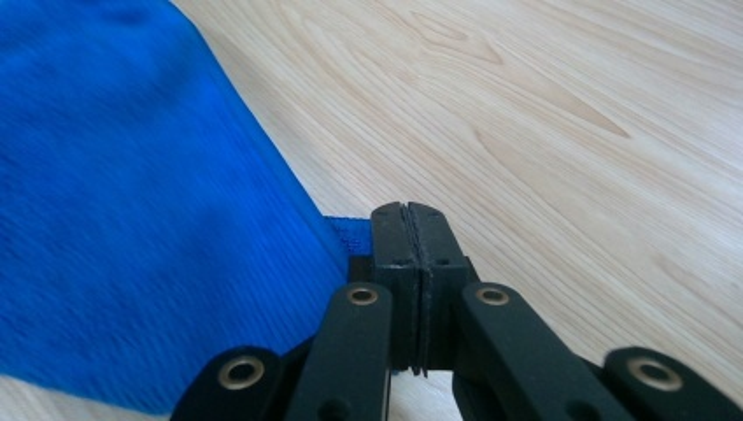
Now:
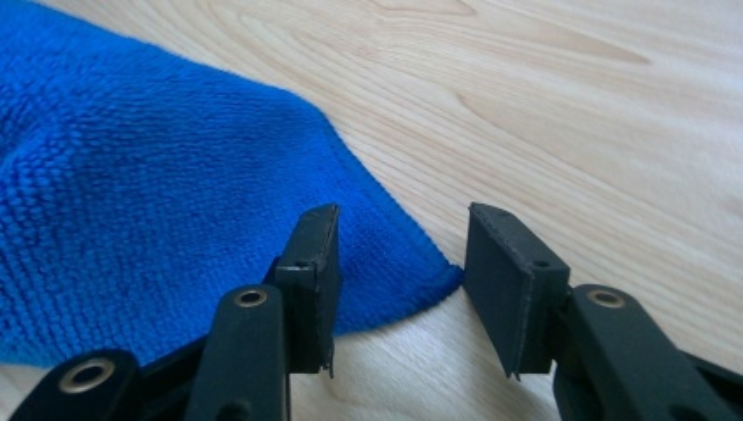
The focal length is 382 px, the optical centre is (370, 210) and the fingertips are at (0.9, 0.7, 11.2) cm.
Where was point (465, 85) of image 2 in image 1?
[482, 123]
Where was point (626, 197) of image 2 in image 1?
[586, 239]
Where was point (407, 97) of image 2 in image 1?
[435, 124]
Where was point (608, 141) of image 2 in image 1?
[583, 193]
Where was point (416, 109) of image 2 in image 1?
[440, 136]
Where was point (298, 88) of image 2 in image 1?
[347, 96]
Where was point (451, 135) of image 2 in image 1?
[464, 163]
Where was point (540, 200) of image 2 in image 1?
[523, 229]
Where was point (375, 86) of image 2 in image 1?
[411, 109]
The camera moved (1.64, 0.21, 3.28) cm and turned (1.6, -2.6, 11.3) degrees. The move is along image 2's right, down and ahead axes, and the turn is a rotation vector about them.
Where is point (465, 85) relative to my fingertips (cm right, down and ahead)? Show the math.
Match in image 1: (482, 123)
Lens distortion: small
Without the rotation = (482, 123) rotated by (-1.6, 2.6, -11.3) degrees = (482, 111)
Parallax in y = 111 - 85 = 26 px
Pixels from centre = 111 - 210 = -99 px
Depth = (focal length × move down - pixels from centre × move ahead) / parallax = (382 × 0.21 - (-99) × 3.28) / 26 = (80.22 - (-324.72)) / 26 = 404.94 / 26 = 15.6 cm
Right of the camera = (x - centre x) × depth / focal length = (465 - 370) × 15.6 / 382 = 3.9 cm
Down from the camera = (y - centre y) × depth / focal length = (85 - 210) × 15.6 / 382 = -5.1 cm
From the fingertips = (right, down, depth) - fingertips = (3.9, -5.1, 15.6) - (0.9, 0.7, 11.2) = (3.0, -5.8, 4.4) cm
Is that point where the fingertips would close? no
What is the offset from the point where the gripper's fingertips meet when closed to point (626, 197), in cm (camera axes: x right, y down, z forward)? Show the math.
Match in image 1: (586, 239)
Lens distortion: small
Without the rotation = (586, 239) rotated by (-1.6, 2.6, -11.3) degrees = (612, 205)
Parallax in x = 612 - 626 = -14 px
Pixels from centre = 612 - 370 = 242 px
Depth = (focal length × move right - pixels from centre × move ahead) / parallax = (382 × 1.64 - 242 × 3.28) / (-14) = (626.48 - 793.76) / (-14) = -167.28 / (-14) = 11.9 cm
Right of the camera = (x - centre x) × depth / focal length = (626 - 370) × 11.9 / 382 = 8.0 cm
Down from the camera = (y - centre y) × depth / focal length = (197 - 210) × 11.9 / 382 = -0.4 cm
From the fingertips = (right, down, depth) - fingertips = (8.0, -0.4, 11.9) - (0.9, 0.7, 11.2) = (7.1, -1.1, 0.7) cm
Is that point where the fingertips would close? no
